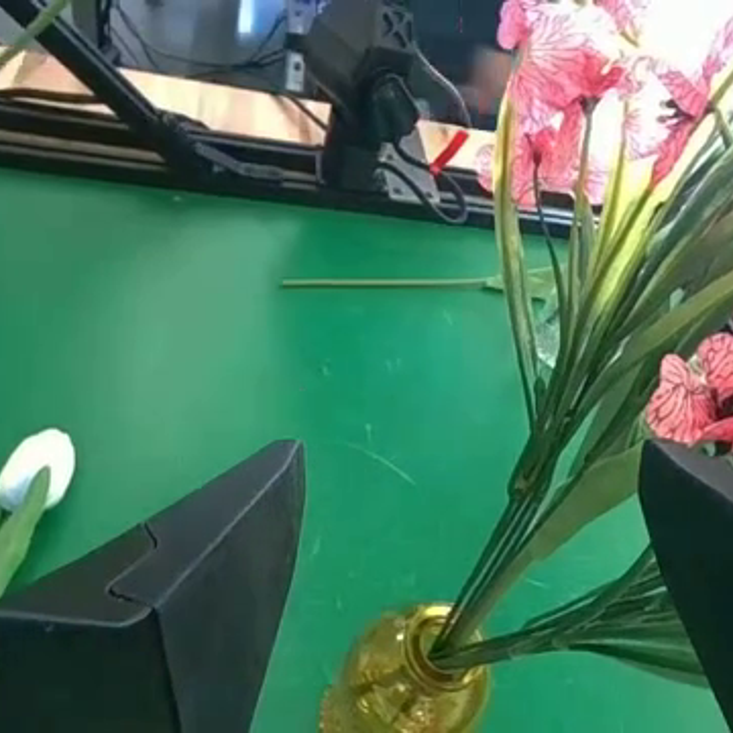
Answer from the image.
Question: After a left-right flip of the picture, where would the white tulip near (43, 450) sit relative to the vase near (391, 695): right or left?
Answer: right

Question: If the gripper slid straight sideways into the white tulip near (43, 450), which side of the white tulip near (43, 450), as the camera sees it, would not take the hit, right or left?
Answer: left

